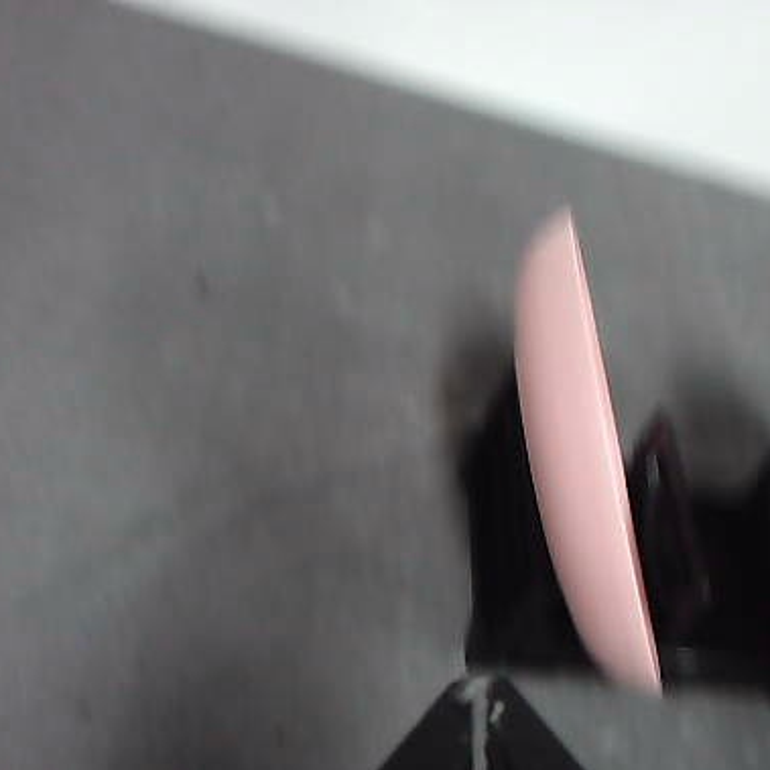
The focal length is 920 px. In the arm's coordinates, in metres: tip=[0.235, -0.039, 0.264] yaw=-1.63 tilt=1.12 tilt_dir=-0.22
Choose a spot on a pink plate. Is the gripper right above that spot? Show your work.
Pink plate: pixel (571, 435)
Going straight down, the gripper lands: below the image
Error right in the image: about 0.059 m
Error up in the image: about 0.153 m
Image right, in the arm's axes = (cos(yaw), sin(yaw)) = (cos(-1.63), sin(-1.63)) = (-0.059, -0.998)
Image up, in the arm's axes = (-sin(yaw), cos(yaw)) = (0.998, -0.059)
Move = error right * image right + error up * image up = 0.059 * (-0.059, -0.998) + 0.153 * (0.998, -0.059) = (0.149, -0.068) m
Goal = tip + move = (0.235, -0.039) + (0.149, -0.068) = (0.384, -0.107) m
Distance to move = sqrt(0.149^2 + (-0.068)^2) = 0.164 m
Lined up (within 0.02 m)? 0.164 >= 0.02, so no
